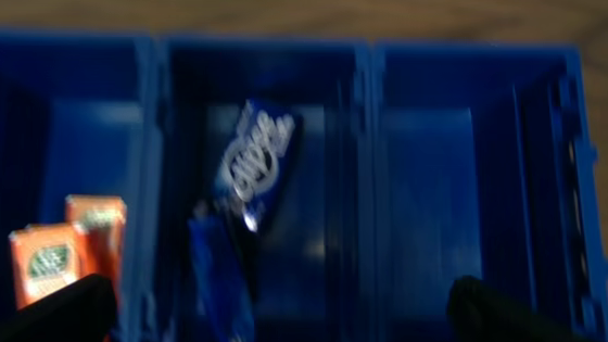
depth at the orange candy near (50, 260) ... 17cm
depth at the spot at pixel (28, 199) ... 20cm
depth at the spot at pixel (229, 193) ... 21cm
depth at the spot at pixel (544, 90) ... 18cm
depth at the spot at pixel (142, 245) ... 14cm
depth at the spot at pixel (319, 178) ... 24cm
